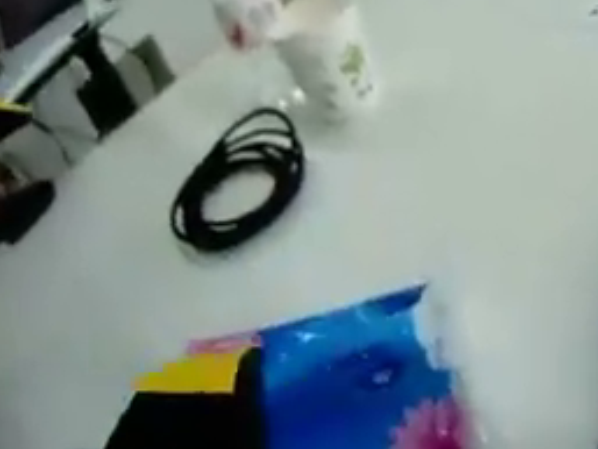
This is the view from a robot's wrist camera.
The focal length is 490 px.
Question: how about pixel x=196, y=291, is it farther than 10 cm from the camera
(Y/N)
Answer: Y

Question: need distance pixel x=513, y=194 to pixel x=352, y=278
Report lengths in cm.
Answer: 9.2 cm or so.

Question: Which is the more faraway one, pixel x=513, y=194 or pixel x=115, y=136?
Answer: I think pixel x=115, y=136.

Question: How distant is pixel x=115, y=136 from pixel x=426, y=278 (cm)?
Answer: approx 51.4 cm

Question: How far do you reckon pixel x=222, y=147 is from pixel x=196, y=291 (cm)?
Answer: Around 12.3 cm, point to point.

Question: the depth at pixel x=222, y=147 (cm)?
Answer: Close to 37.8 cm.

